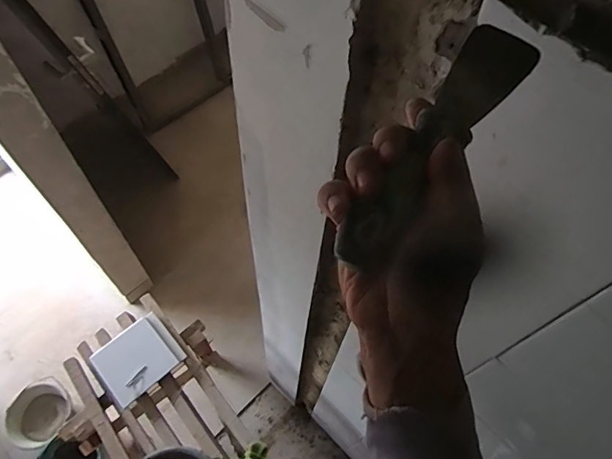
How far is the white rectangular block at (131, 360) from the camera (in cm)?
142.5
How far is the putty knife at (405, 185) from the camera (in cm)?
26.7
